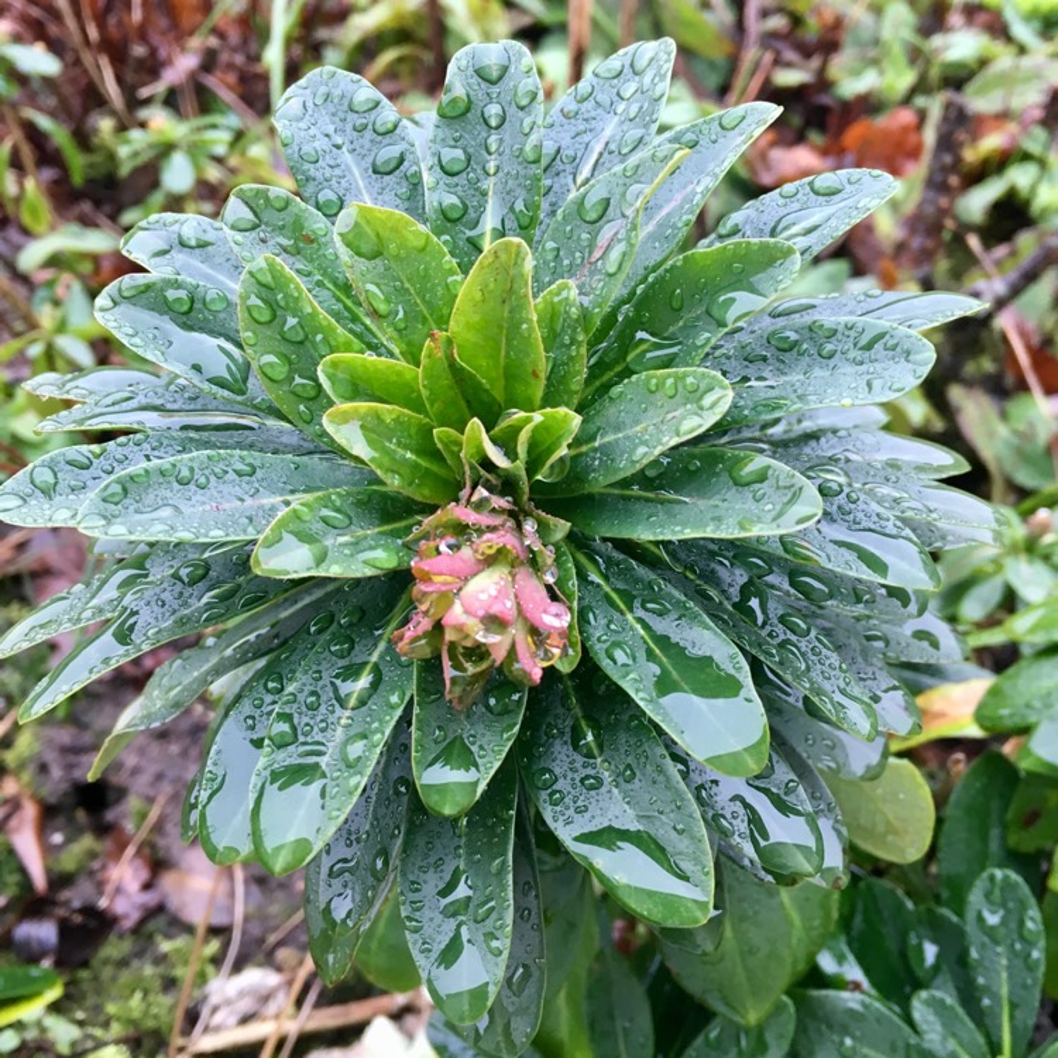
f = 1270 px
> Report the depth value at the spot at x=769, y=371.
about 0.247 m
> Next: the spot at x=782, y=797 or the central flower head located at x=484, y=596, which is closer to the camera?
the central flower head located at x=484, y=596
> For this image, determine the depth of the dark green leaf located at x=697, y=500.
about 0.226 m
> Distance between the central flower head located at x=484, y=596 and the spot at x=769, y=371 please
about 0.077 m
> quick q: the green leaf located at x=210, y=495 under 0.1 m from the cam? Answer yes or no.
no
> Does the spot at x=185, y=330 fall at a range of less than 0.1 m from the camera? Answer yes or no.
no
